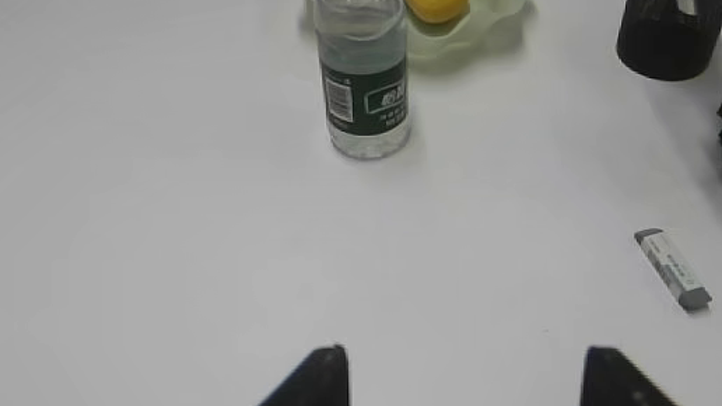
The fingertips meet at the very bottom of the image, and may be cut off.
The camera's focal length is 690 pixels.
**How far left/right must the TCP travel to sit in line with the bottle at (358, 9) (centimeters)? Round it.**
The left/right displacement of the bottle at (358, 9) relative to the tool tip is 6 cm to the left.

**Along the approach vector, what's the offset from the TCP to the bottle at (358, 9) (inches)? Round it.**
The forward offset of the bottle at (358, 9) from the gripper's fingertips along the gripper's pointing direction is 13 in.

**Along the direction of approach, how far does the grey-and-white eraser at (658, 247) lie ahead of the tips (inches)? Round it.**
The forward offset of the grey-and-white eraser at (658, 247) from the gripper's fingertips along the gripper's pointing direction is 12 in.

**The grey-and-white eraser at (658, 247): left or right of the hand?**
The grey-and-white eraser at (658, 247) lies to the gripper's right.

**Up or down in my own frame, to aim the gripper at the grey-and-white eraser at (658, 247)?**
For pointing at the grey-and-white eraser at (658, 247), the required vertical shift in the end effector's frame is down.

